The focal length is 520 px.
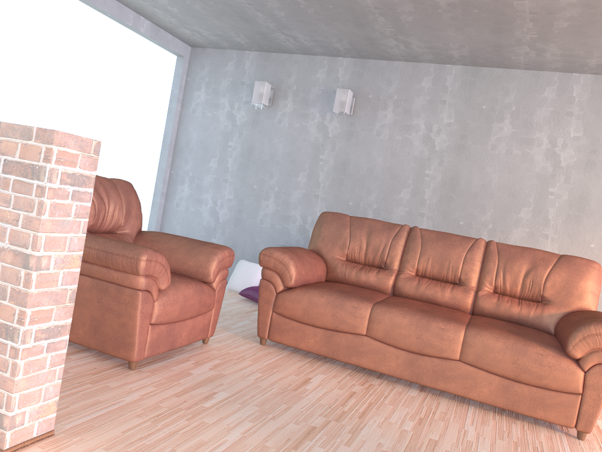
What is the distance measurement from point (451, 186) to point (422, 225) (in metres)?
0.43

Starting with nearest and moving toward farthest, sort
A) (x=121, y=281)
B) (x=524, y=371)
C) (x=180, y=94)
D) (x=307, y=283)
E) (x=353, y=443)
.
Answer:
(x=353, y=443) < (x=121, y=281) < (x=524, y=371) < (x=307, y=283) < (x=180, y=94)

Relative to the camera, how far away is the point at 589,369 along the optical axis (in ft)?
9.06

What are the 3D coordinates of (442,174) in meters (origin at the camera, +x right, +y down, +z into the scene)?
(1.29, -0.47, 4.76)

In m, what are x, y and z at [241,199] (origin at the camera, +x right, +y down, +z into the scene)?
(-0.62, -0.28, 5.50)

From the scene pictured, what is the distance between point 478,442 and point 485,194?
2.62m

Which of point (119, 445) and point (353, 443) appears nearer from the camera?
point (119, 445)

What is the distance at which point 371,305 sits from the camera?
10.6 feet

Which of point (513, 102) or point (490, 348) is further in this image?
point (513, 102)

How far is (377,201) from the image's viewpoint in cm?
497

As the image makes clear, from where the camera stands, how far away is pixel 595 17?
331 cm

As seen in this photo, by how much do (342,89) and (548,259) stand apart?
243cm

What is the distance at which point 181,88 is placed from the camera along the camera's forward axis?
5.76 m

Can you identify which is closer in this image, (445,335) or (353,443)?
(353,443)

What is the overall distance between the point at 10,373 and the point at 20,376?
0.10 feet

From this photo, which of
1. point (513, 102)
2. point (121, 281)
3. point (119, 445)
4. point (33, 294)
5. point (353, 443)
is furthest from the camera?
point (513, 102)

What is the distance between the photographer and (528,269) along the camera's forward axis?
3.55 m

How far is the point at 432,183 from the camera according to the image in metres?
4.79

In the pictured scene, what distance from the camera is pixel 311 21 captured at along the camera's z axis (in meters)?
4.31

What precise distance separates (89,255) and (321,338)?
1.49 meters

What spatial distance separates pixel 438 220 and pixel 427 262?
1.11 m

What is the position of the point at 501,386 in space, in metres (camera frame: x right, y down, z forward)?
(1.12, 0.90, 2.91)

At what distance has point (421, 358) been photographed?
3077 mm
